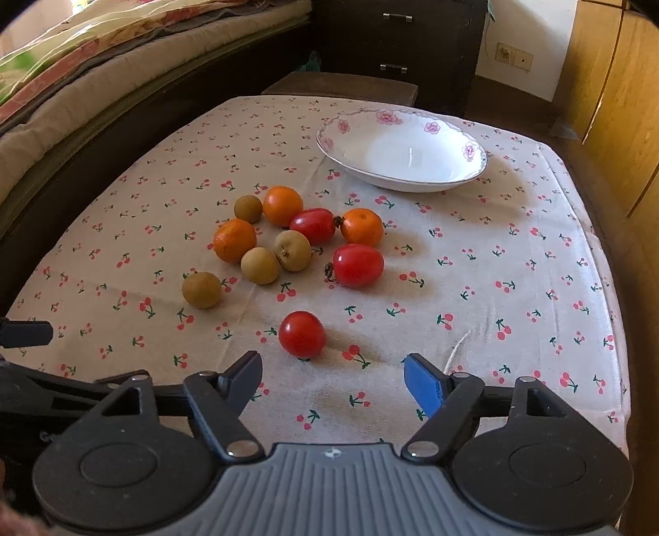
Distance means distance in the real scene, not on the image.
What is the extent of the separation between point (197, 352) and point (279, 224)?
123mm

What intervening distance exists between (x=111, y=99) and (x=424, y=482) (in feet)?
1.655

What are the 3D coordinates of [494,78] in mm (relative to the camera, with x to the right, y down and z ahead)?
(738, -944, 1014)

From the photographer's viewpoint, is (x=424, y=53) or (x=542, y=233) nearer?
(x=542, y=233)

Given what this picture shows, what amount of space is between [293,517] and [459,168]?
1.125ft

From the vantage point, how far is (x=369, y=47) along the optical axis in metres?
0.801

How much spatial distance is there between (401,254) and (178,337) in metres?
0.182

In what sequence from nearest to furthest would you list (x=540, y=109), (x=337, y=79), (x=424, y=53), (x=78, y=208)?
(x=78, y=208)
(x=337, y=79)
(x=424, y=53)
(x=540, y=109)

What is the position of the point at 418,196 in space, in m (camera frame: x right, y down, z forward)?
(0.083, -0.088, 0.281)

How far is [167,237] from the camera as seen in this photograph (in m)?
0.252

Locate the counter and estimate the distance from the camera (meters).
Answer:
(514, 248), 0.246 meters

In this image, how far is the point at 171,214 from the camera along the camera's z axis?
271 mm

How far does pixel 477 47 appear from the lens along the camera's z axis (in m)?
0.683

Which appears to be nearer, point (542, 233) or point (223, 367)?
point (223, 367)

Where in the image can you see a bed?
(82, 83)

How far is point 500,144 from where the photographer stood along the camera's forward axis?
0.369 meters

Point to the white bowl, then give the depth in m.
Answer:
(401, 151), 0.331 m

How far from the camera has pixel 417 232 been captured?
10.06 inches

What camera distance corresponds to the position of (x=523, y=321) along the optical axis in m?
0.201

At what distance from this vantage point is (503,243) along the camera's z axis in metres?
0.249
